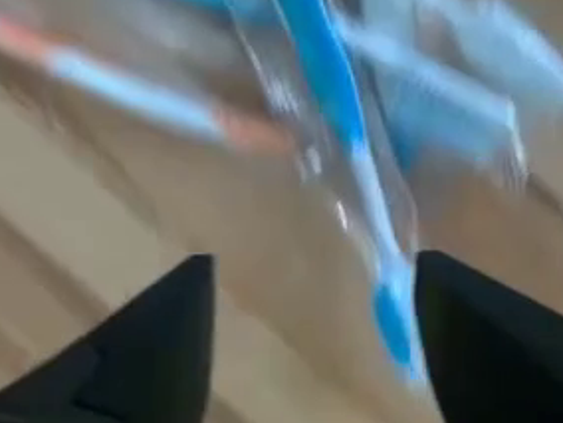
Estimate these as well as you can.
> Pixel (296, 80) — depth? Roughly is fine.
I'd estimate 7 inches.
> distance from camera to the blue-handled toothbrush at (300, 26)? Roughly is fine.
About 6 inches from the camera.
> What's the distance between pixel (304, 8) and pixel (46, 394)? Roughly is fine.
Straight line: 5 inches.
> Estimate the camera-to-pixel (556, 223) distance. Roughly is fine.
7 inches, roughly.
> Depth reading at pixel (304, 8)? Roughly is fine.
Maybe 6 inches.
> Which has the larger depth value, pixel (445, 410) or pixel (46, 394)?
Looks like pixel (445, 410).
